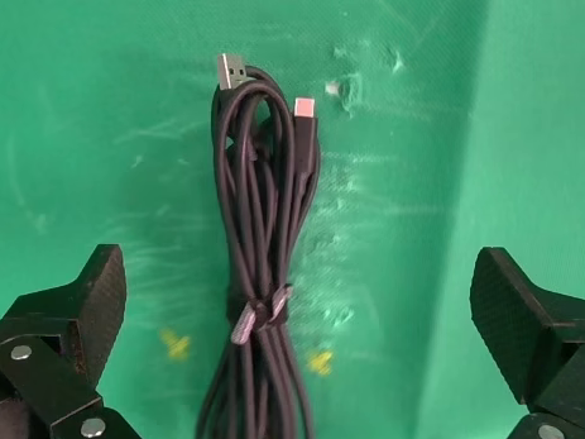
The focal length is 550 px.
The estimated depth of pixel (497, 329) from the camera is 0.143 m.
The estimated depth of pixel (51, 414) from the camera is 0.087 m.
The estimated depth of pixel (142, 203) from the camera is 0.226 m.
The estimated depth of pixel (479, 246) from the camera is 0.235 m.
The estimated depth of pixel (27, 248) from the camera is 0.228 m.
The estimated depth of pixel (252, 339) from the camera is 0.224 m.
